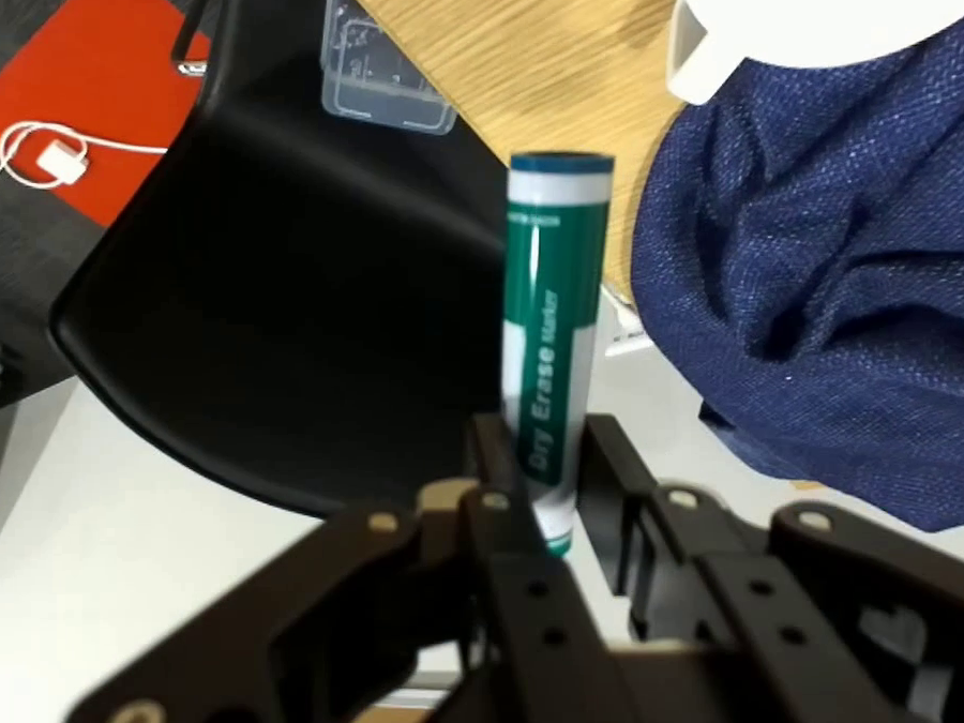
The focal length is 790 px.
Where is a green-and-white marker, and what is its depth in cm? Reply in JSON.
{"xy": [559, 181], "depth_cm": 13.2}
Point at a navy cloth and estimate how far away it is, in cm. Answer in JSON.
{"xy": [855, 231], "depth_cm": 35.6}
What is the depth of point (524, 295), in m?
0.143
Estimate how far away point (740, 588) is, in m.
0.097
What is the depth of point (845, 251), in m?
0.363
